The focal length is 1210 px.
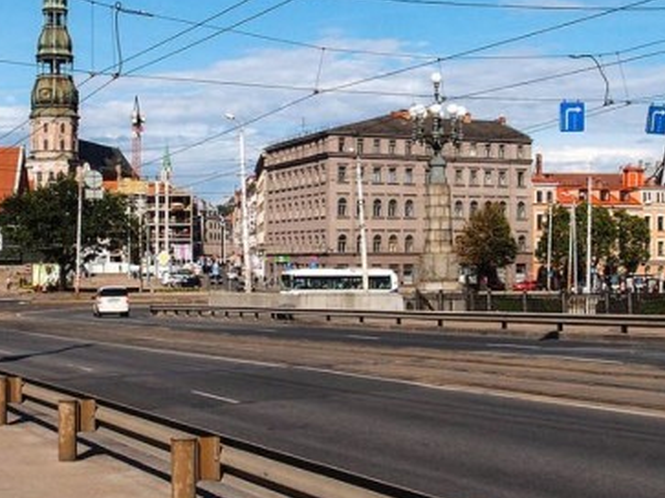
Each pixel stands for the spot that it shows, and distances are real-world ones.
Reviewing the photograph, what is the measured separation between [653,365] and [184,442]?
1692 centimetres

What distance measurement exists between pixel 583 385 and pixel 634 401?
2.67 meters

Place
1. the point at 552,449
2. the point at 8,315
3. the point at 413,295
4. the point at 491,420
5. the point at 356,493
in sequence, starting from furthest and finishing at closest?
the point at 8,315, the point at 413,295, the point at 491,420, the point at 552,449, the point at 356,493

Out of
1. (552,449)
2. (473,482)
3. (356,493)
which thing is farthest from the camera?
(552,449)

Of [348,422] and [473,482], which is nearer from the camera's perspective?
[473,482]

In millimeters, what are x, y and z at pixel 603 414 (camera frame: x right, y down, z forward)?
(3655, 2245, 16549)

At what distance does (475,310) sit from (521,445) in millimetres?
35790

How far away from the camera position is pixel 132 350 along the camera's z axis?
32755 mm

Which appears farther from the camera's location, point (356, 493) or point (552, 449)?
point (552, 449)

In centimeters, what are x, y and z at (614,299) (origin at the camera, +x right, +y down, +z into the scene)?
(1062, 191, 4626)

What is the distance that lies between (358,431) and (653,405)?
465cm

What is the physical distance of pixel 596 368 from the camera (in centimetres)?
2370

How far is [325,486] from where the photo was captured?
7.77 m

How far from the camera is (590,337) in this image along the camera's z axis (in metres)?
36.5

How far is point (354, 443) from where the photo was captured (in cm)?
1426

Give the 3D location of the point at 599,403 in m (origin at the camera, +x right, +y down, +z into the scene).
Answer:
(3.87, 2.25, 17.78)

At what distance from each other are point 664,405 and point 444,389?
4.23m

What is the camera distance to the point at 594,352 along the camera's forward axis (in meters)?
29.0

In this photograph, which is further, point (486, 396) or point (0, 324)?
point (0, 324)

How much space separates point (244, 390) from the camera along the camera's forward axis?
2096cm

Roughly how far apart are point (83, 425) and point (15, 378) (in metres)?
3.68

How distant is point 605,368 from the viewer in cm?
2372

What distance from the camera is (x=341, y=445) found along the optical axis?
46.4 feet
